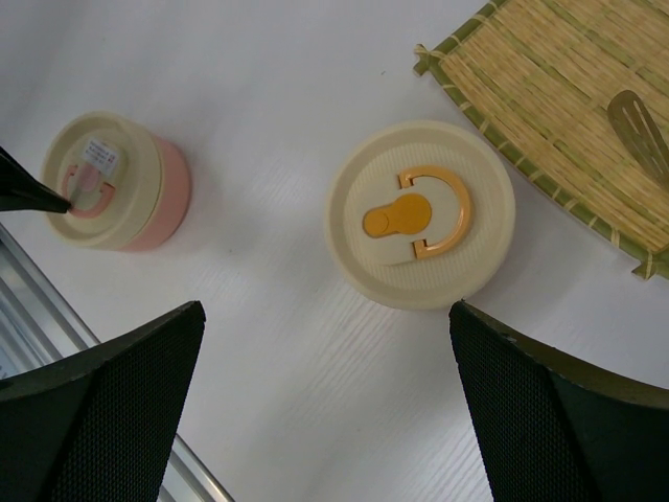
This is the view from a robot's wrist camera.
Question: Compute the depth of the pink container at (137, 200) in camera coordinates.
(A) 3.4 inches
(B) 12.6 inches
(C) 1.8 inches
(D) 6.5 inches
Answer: B

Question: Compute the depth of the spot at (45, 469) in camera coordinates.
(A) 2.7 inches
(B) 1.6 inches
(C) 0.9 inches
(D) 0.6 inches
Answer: A

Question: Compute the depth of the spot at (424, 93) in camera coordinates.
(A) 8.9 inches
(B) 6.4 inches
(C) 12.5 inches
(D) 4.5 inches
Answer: C

